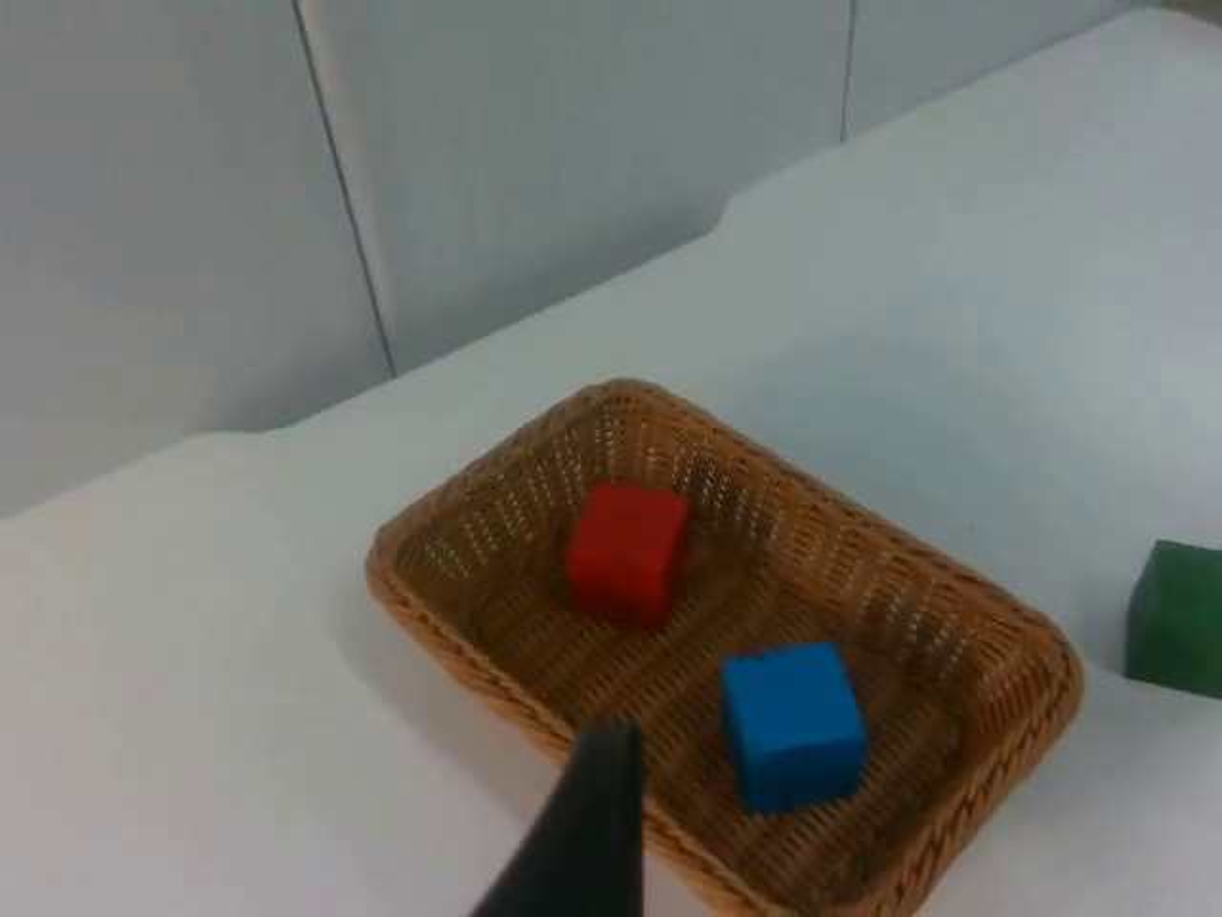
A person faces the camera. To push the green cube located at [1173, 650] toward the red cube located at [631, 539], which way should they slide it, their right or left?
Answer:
right
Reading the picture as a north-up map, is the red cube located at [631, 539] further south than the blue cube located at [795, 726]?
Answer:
no
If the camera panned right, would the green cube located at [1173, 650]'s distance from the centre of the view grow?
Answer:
no
